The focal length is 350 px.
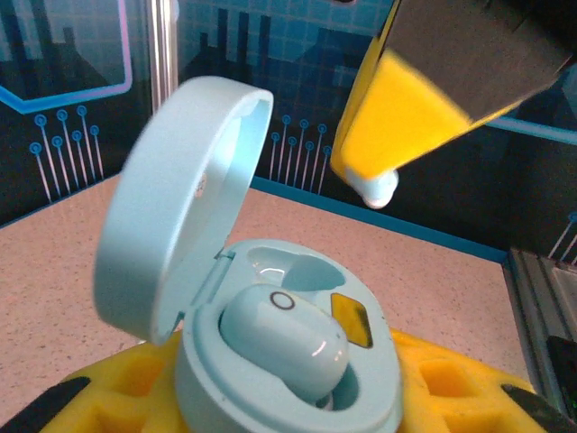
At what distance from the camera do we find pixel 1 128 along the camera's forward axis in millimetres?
484

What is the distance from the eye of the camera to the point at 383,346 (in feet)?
0.210

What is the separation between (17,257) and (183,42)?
1.579 feet

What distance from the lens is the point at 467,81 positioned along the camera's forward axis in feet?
0.345

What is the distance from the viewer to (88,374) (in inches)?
2.44

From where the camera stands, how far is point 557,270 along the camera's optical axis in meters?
0.574

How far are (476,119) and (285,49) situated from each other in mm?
582

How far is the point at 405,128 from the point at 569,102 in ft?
1.815

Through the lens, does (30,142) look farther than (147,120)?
No

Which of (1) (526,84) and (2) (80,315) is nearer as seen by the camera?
(1) (526,84)

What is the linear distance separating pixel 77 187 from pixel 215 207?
0.654 m

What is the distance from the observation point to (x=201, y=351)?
0.050 m

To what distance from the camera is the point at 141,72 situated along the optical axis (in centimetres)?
68.3

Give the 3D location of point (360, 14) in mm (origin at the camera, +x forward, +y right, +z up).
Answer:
(551, 114, 318)

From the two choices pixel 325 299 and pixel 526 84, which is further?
pixel 526 84

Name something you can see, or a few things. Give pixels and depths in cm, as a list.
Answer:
- case [374,389]: 5.4 cm
- lid [172,199]: 4.6 cm
- seated earbud [284,338]: 5.1 cm

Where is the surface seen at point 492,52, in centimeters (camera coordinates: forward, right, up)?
(10.6, 6.2, 5.0)

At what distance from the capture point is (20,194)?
535 millimetres
